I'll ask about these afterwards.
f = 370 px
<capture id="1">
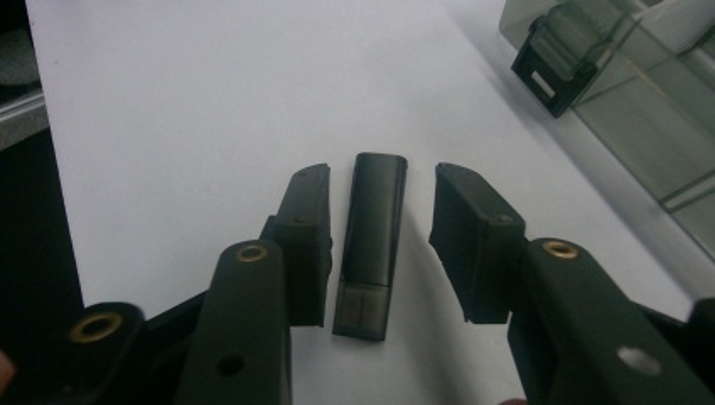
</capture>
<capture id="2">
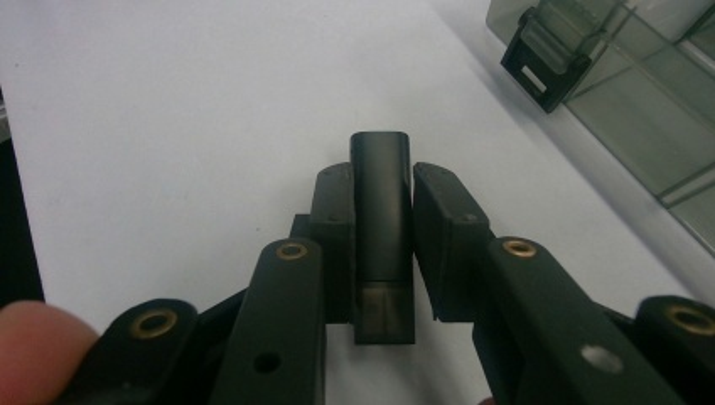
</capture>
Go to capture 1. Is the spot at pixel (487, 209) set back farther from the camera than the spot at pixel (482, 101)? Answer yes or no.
No
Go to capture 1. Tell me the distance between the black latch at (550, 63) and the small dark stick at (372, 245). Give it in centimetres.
Somewhere around 8.8 cm.
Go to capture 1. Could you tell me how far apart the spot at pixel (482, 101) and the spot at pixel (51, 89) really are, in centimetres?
Roughly 18.7 cm in a straight line.
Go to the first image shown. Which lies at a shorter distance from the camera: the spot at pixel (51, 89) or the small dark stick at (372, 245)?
The small dark stick at (372, 245) is closer to the camera.
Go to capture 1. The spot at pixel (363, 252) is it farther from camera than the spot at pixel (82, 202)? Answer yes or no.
No
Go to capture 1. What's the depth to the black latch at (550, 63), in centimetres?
That's 12.6 cm.
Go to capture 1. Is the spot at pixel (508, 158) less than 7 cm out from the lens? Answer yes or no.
No
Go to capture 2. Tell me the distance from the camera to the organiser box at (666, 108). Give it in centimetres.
It's about 10.0 cm away.
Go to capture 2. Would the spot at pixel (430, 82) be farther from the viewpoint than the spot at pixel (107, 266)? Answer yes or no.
Yes
